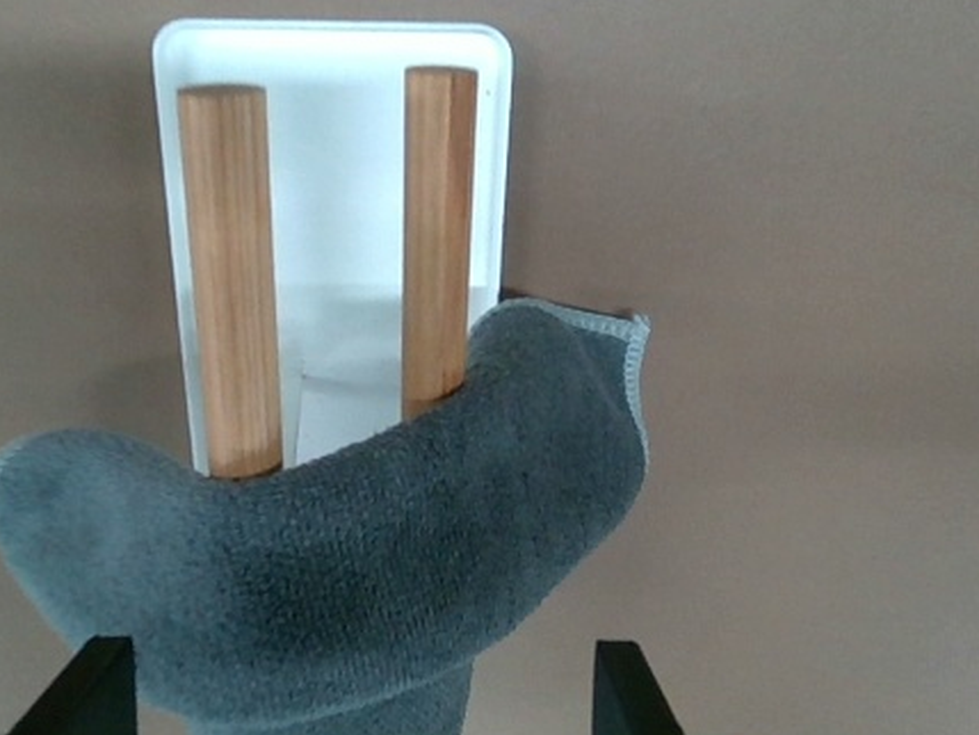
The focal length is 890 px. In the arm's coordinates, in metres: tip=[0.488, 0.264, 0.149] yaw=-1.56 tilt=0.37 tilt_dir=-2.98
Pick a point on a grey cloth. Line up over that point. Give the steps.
Grey cloth: pixel (306, 608)
Spot straight below the gripper: (366, 608)
Error right in the image ~ -0.011 m
Error up in the image ~ 0.003 m
Image right, in the arm's axes = (cos(yaw), sin(yaw)) = (cos(-1.56), sin(-1.56)) = (0.011, -1.000)
Image up, in the arm's axes = (-sin(yaw), cos(yaw)) = (1.000, 0.011)
Move = error right * image right + error up * image up = -0.011 * (0.011, -1.000) + 0.003 * (1.000, 0.011) = (0.003, 0.011) m
New position = tip + move = (0.488, 0.264) + (0.003, 0.011) = (0.491, 0.275) m
Length of the move = sqrt(0.003**2 + 0.011**2) = 0.011 m
Lined up before the move (within 0.02 m)? 0.011 < 0.02, so yes
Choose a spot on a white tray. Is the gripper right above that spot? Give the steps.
White tray: pixel (332, 76)
Spot straight below the gripper: (366, 608)
Error right in the image ~ -0.005 m
Error up in the image ~ 0.081 m
Image right, in the arm's axes = (cos(yaw), sin(yaw)) = (cos(-1.56), sin(-1.56)) = (0.011, -1.000)
Image up, in the arm's axes = (-sin(yaw), cos(yaw)) = (1.000, 0.011)
Move = error right * image right + error up * image up = -0.005 * (0.011, -1.000) + 0.081 * (1.000, 0.011) = (0.081, 0.006) m
New position = tip + move = (0.488, 0.264) + (0.081, 0.006) = (0.569, 0.270) m
Length of the move = sqrt(0.081**2 + 0.006**2) = 0.081 m
Lined up (within 0.02 m)? 0.081 >= 0.02, so no
